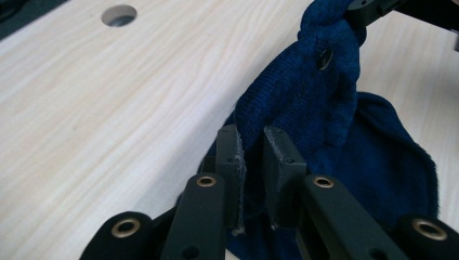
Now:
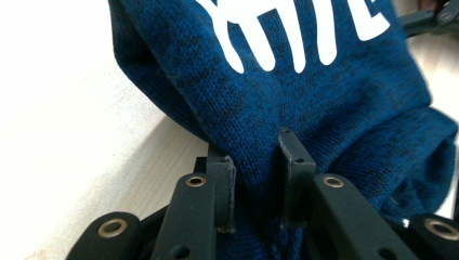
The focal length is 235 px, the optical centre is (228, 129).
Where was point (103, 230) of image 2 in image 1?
on the gripper
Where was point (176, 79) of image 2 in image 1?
moved
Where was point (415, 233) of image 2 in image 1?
on the gripper
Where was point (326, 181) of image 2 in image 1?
on the gripper
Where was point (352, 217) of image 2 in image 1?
on the gripper
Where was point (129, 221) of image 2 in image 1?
on the gripper
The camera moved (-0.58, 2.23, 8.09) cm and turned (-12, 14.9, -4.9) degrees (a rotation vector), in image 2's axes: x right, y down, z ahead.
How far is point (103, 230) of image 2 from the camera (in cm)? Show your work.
Same point in image 1: it moves with the camera, so can't triangulate
Estimated depth: about 5.5 cm
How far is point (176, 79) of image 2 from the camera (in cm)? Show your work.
Same point in image 1: it moved, so can't triangulate
Estimated depth: about 7.8 cm
